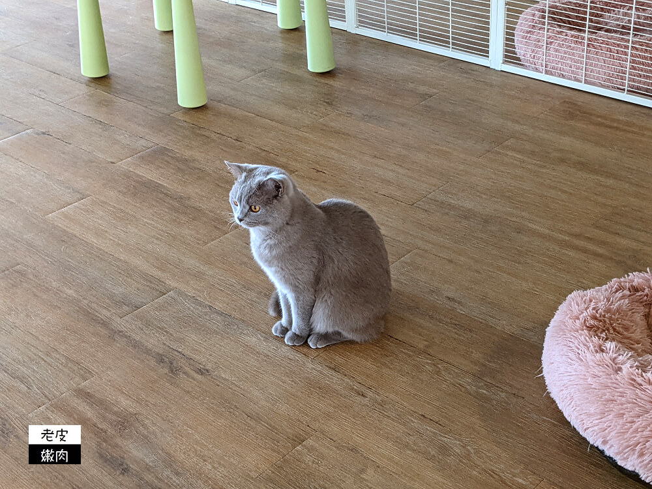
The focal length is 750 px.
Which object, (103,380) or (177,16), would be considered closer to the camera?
(103,380)

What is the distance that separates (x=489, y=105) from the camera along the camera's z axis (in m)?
2.41

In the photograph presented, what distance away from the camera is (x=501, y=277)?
1.68 meters

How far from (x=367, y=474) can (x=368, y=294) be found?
0.36 meters

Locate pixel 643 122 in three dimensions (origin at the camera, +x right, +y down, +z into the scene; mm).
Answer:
(937, -359, 2230)

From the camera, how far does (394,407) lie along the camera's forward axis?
1.37 metres

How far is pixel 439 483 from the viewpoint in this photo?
1.23 meters

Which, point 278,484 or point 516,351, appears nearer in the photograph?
point 278,484

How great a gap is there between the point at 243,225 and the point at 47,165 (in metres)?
1.13

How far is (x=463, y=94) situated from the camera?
2.50 m

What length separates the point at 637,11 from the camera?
263 centimetres

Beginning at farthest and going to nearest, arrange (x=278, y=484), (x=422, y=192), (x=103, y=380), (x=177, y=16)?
(x=177, y=16)
(x=422, y=192)
(x=103, y=380)
(x=278, y=484)

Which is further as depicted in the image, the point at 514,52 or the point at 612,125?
the point at 514,52

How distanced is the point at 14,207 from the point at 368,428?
1.25 meters

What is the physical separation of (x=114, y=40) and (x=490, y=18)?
60.4 inches

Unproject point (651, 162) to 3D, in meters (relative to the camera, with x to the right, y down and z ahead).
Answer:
(0.88, -0.22, 2.05)

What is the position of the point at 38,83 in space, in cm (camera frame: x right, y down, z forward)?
(-106, -60, 280)

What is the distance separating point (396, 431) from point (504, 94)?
1.48m

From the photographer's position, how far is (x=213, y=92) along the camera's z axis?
8.66 feet

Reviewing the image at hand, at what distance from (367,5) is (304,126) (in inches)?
36.0

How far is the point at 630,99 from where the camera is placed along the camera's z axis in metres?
2.34

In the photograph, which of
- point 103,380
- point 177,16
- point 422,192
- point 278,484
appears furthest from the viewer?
point 177,16

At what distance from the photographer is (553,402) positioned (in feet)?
4.46
